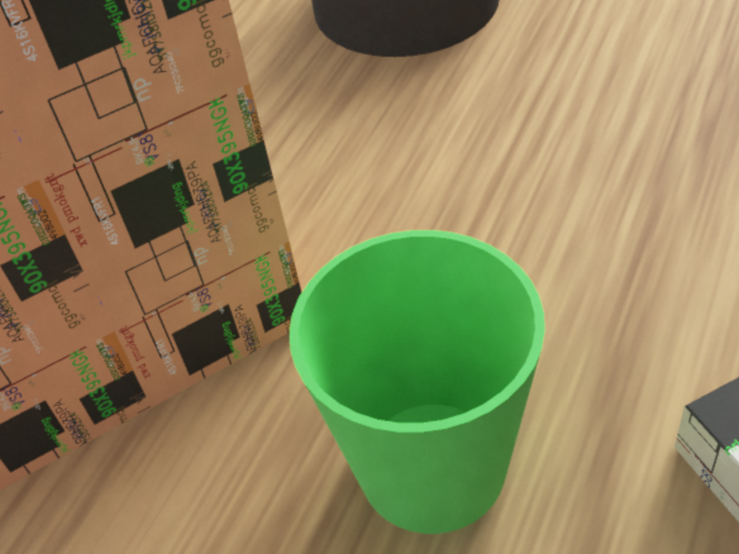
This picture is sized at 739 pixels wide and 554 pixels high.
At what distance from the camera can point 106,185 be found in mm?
326

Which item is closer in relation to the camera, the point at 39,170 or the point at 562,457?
the point at 39,170

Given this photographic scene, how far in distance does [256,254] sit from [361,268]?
0.210 ft

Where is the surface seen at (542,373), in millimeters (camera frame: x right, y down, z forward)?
(71, 40, 401)

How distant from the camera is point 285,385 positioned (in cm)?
41.1

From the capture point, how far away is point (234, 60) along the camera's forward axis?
0.323 metres

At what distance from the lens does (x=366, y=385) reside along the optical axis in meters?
0.369

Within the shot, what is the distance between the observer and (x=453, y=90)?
52.8 cm

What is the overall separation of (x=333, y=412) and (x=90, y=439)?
15.3cm

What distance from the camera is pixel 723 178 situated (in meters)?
0.462

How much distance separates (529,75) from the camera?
0.530 m

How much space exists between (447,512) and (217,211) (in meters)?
0.138

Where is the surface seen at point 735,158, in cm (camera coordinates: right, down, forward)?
(17.8, -5.8, 47.0)

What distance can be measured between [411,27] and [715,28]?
170 millimetres

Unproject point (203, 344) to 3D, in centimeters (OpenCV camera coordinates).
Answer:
(-6.9, 2.8, 40.3)

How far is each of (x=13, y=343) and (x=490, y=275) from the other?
0.172 metres

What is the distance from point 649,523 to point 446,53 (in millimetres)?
299

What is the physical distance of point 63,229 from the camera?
328mm

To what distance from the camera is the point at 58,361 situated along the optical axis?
36.5 cm
